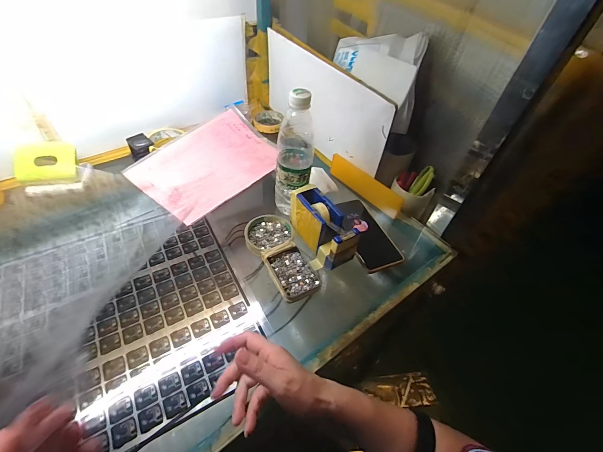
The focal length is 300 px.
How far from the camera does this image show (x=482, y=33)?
0.471 meters

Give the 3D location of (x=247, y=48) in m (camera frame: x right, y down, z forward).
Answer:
(-0.136, -0.453, 0.753)

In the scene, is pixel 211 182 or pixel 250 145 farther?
pixel 250 145

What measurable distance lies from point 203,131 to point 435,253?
0.586 meters

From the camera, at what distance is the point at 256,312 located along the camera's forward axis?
441mm

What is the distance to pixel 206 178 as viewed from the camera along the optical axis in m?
0.621

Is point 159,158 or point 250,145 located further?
point 250,145

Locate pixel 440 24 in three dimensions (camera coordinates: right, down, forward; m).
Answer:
(0.250, -0.361, 0.531)

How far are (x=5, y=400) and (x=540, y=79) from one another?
73.3cm

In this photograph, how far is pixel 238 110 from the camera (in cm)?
76.6

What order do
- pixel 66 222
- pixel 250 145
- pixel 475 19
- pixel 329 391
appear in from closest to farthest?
pixel 329 391, pixel 475 19, pixel 66 222, pixel 250 145

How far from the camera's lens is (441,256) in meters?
0.554

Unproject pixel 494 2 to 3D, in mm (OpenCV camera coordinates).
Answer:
(292, -337, 447)

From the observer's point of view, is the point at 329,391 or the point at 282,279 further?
the point at 282,279

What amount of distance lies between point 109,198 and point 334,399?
20.73 inches

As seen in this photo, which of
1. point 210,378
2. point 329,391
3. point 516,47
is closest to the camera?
point 329,391

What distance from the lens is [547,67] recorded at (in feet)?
1.147

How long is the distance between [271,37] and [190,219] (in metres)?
0.488

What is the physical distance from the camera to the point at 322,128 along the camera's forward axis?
0.698 m

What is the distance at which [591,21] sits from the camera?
32.0 centimetres

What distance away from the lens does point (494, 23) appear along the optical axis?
449 mm

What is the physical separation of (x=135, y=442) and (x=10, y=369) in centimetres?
18.9

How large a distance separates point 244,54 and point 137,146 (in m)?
0.360
